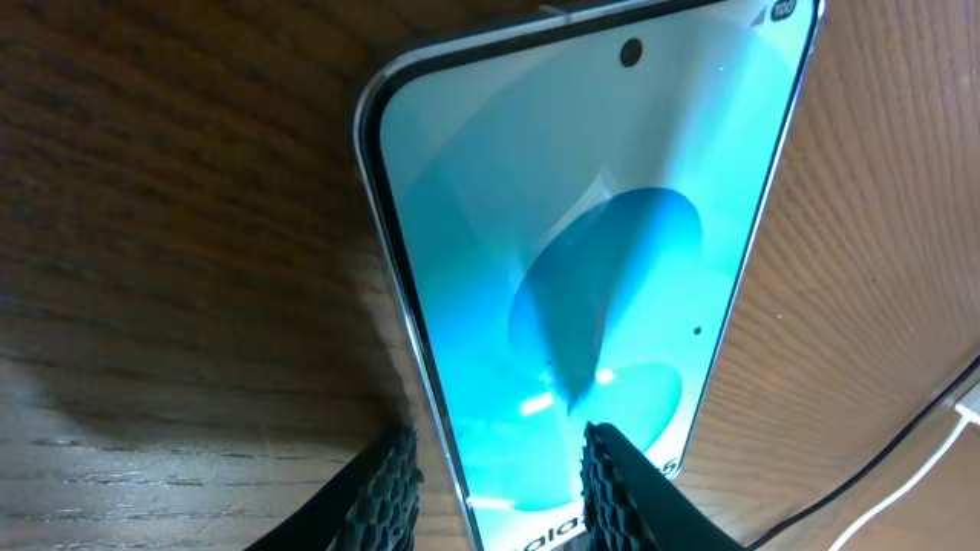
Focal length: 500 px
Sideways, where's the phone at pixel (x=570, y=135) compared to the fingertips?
right: 1.1 cm

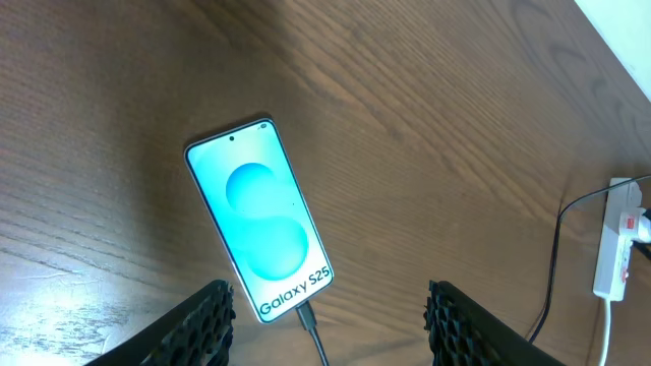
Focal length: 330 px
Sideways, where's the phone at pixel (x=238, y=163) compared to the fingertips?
left: 6.4 cm

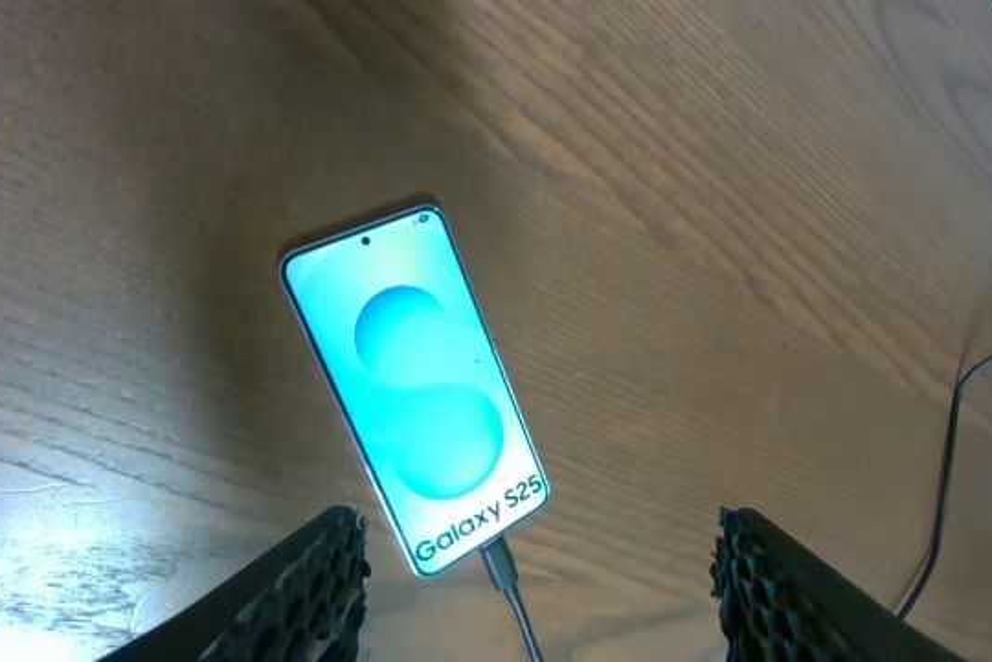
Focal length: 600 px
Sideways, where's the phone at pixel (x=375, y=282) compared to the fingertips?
left: 6.3 cm

